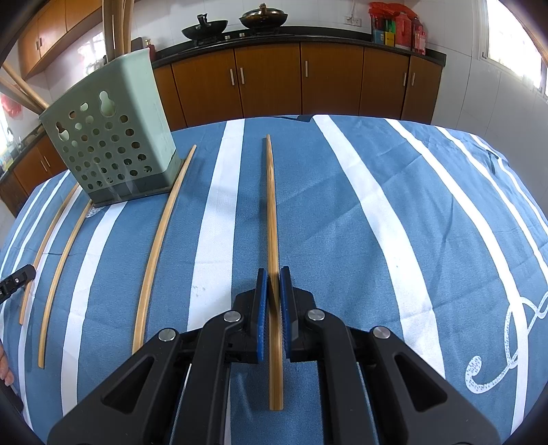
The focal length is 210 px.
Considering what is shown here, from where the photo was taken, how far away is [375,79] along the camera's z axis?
107.3cm

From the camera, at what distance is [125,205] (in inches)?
7.57

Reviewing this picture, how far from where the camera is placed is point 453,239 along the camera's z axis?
138 mm

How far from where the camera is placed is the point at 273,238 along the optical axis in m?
0.15

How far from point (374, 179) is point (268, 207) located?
0.365ft

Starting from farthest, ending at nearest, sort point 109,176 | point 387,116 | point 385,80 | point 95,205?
point 387,116 → point 385,80 → point 95,205 → point 109,176

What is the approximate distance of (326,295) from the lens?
12.2 centimetres

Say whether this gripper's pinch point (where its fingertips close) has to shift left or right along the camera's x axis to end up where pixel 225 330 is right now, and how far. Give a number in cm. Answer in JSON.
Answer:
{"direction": "left", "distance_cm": 1.8}

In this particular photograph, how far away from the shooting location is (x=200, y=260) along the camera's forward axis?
14.5 centimetres

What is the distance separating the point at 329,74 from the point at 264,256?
4.483ft

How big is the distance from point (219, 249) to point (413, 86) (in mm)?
1762

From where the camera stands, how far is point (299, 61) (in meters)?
0.99

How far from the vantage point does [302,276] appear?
132 millimetres

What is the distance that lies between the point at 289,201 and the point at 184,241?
0.09 m

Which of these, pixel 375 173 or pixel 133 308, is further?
pixel 375 173

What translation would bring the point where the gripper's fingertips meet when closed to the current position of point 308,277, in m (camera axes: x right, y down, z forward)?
(0.021, -0.001, 0.002)

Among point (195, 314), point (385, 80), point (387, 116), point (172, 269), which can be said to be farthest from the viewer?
point (387, 116)

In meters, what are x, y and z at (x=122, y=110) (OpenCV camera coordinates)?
(-0.126, -0.093, 0.123)

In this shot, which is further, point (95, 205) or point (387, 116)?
point (387, 116)

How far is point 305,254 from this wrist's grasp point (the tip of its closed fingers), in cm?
2.9

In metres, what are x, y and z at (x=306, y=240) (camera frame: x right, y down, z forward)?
(0.024, 0.013, 0.150)

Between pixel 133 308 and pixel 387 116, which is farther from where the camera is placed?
pixel 387 116

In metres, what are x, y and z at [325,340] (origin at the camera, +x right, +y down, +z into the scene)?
(0.017, 0.039, 0.061)

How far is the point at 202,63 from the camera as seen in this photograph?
92.3cm

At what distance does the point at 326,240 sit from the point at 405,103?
1.70 meters

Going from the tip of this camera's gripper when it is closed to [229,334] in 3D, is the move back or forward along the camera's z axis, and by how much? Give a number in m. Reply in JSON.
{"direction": "back", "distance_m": 0.063}

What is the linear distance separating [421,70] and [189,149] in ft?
5.71
